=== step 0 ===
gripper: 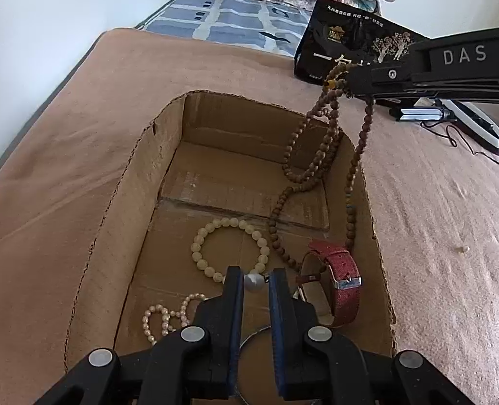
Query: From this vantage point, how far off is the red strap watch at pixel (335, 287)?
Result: 174 mm.
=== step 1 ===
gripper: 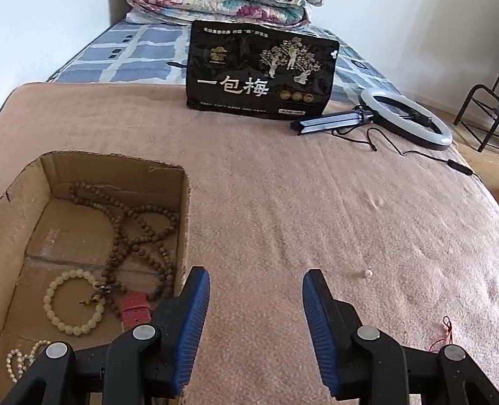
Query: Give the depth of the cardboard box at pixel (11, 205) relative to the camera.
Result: 213 mm.
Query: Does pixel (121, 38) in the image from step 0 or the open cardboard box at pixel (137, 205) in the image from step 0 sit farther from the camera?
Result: Pixel (121, 38) in the image from step 0.
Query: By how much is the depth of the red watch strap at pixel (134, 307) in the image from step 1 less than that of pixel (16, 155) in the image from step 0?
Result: 68 mm.
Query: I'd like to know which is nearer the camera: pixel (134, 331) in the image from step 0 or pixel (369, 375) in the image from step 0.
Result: Pixel (369, 375) in the image from step 0.
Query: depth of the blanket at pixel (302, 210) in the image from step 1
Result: 351 mm.
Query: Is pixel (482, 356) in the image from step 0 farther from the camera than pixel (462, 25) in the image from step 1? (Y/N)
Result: N.
